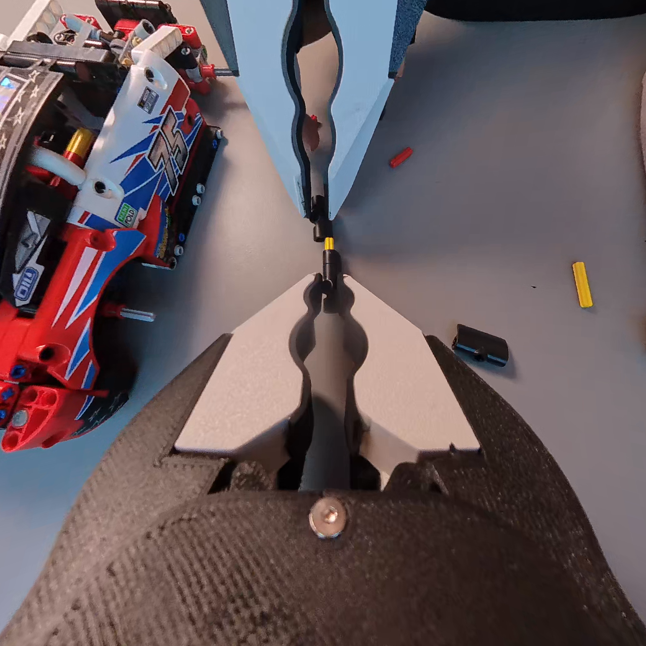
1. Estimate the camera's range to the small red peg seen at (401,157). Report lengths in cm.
17.3cm.
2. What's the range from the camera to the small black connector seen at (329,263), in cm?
15.3cm.
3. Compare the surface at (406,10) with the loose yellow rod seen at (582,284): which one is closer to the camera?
The surface at (406,10).
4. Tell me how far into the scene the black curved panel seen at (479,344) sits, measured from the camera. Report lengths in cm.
14.6cm.
